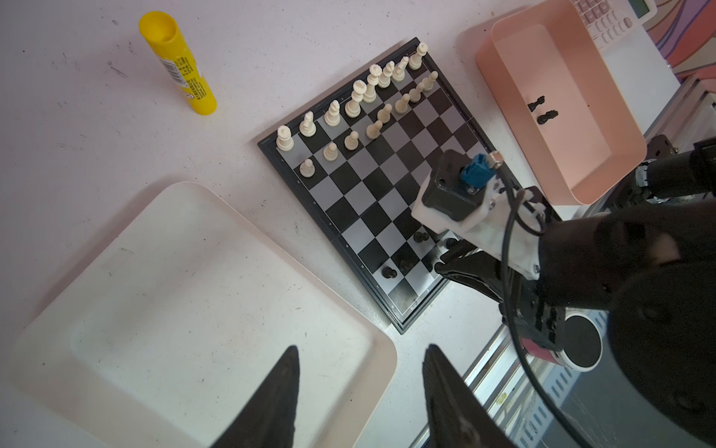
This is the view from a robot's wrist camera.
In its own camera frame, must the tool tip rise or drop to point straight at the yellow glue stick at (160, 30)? Up.
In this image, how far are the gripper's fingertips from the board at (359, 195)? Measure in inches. ~8.1 in.
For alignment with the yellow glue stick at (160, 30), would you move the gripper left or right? Left.
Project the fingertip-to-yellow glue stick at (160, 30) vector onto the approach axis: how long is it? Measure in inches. ~6.6 in.
